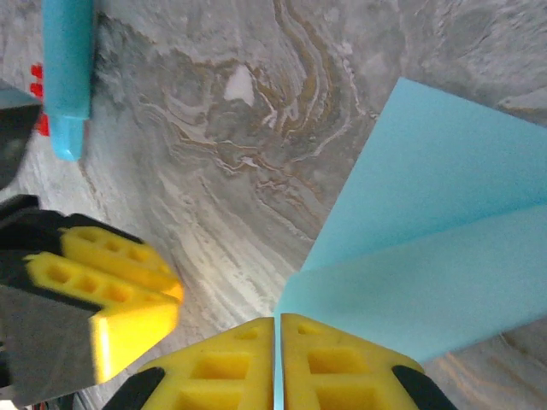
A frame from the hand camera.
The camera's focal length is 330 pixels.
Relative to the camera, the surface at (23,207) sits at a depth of 17.5 centimeters.
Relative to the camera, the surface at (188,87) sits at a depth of 18.8 centimeters.
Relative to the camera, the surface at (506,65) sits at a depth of 9.1 centimeters.
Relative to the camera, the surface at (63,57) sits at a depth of 24.9 centimeters.
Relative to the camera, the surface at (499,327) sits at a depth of 9.3 centimeters.
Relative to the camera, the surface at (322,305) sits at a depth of 13.2 centimeters.
